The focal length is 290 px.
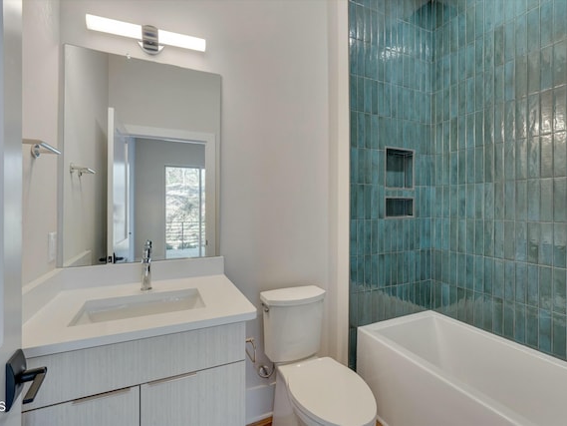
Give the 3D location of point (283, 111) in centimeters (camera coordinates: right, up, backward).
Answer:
(0, 64, -183)

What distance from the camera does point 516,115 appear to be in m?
1.69

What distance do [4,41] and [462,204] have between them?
7.58 ft

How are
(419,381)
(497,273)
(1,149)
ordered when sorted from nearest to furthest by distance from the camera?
(1,149)
(419,381)
(497,273)

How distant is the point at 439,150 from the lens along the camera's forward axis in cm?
218

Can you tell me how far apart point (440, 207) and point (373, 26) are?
1382 mm

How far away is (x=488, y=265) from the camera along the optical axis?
186 centimetres

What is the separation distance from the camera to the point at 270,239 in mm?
1810

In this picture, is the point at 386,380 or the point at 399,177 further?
the point at 399,177

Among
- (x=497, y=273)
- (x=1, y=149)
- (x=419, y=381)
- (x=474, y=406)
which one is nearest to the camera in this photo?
(x=1, y=149)

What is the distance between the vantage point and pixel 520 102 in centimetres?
167

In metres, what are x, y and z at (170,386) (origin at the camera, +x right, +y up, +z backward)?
(-0.38, -0.58, -0.99)

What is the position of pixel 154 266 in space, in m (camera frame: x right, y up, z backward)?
(-0.66, -0.28, -1.54)

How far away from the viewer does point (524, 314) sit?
166 cm

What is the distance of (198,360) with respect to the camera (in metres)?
1.03

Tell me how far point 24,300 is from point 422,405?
1747mm

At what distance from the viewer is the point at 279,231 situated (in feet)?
6.01

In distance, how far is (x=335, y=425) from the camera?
1.11 meters

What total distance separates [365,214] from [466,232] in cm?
72

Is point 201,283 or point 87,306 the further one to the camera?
point 201,283

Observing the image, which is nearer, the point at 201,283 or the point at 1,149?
the point at 1,149

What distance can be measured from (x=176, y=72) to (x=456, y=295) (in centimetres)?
231

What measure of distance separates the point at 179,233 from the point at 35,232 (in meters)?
0.61
